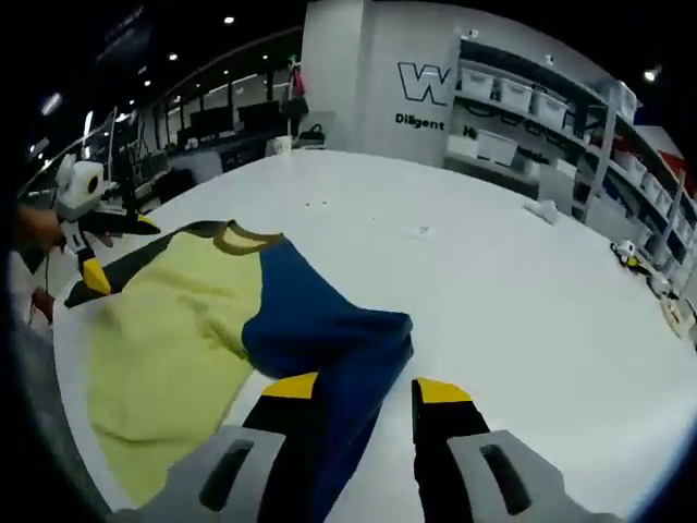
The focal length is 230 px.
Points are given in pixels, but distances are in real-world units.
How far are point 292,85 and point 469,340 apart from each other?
2.705 m

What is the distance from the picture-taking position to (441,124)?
1943mm

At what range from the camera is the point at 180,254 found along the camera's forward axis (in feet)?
0.857

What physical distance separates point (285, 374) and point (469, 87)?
6.938ft

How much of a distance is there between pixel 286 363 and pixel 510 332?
0.784 ft

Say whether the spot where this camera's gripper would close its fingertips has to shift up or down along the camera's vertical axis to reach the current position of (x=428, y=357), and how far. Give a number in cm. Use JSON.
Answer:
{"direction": "down", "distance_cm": 2.5}

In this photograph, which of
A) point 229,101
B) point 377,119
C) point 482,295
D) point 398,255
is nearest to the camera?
point 482,295

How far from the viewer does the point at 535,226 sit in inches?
19.34

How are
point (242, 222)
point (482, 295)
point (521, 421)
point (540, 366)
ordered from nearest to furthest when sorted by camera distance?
point (521, 421), point (540, 366), point (482, 295), point (242, 222)

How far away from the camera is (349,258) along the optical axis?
0.309 m

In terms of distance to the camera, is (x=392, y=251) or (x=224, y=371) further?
(x=392, y=251)

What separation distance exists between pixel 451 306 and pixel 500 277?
0.119 metres

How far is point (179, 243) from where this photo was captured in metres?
0.275

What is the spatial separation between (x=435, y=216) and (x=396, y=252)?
0.553 feet

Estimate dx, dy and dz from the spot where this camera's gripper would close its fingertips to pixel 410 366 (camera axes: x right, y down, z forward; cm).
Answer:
(3.2, 3.0, 6.3)

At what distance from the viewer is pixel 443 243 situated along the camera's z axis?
360 mm

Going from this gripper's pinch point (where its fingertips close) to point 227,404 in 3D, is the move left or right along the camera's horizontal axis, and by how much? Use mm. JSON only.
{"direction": "left", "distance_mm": 121}

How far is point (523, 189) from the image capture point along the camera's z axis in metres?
1.829

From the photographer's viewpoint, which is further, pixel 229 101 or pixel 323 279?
pixel 229 101

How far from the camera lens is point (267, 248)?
0.308 meters

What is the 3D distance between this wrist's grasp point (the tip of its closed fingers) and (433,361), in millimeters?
93

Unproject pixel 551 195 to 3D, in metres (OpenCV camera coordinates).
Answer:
(1.519, -0.609, 1.294)

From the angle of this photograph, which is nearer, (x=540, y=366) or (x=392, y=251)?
(x=540, y=366)

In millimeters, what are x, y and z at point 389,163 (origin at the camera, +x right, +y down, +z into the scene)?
(103, -396, 776)

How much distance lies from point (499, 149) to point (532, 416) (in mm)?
2189

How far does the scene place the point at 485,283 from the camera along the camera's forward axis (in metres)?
0.287

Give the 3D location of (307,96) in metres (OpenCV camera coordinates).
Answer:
(-0.582, -1.908, 1.921)
